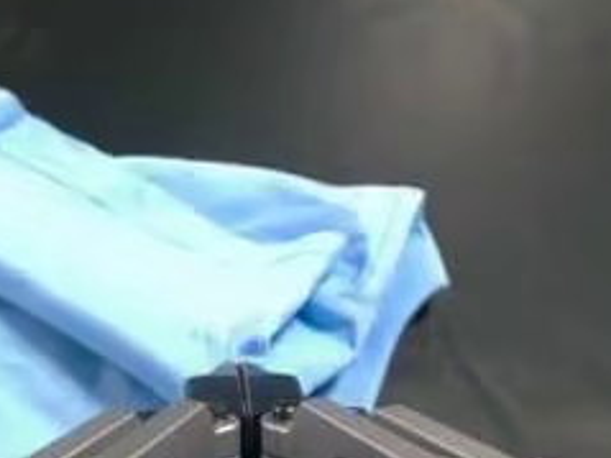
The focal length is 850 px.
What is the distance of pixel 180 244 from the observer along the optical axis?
282 millimetres

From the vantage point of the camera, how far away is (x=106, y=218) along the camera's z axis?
27.8cm

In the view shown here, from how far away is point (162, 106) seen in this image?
0.376 metres

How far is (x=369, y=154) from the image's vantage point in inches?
14.82

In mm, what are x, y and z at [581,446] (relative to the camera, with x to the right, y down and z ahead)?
(86, 69, 284)

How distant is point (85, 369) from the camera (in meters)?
0.266

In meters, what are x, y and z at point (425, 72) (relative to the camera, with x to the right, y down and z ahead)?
(0.059, -0.079, 0.432)

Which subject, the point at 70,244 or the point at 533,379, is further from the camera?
the point at 533,379

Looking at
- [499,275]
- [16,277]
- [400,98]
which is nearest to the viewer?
[16,277]

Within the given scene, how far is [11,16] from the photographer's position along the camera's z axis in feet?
1.338

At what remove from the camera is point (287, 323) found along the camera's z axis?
0.898ft

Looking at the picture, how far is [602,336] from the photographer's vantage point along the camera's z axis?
321 mm

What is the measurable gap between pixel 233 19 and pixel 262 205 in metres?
0.174

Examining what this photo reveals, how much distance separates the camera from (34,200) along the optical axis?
27.6 cm

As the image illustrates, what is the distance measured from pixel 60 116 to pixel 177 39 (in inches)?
3.41

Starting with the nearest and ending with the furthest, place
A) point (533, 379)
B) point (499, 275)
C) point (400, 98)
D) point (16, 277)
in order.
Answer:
point (16, 277), point (533, 379), point (499, 275), point (400, 98)

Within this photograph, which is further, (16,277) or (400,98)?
(400,98)

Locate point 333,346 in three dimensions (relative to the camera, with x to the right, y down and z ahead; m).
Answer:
(0.008, 0.037, 0.276)

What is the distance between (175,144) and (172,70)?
2.25 inches

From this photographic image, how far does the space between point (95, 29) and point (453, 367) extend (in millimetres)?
244

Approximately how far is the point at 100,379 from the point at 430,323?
0.119 metres
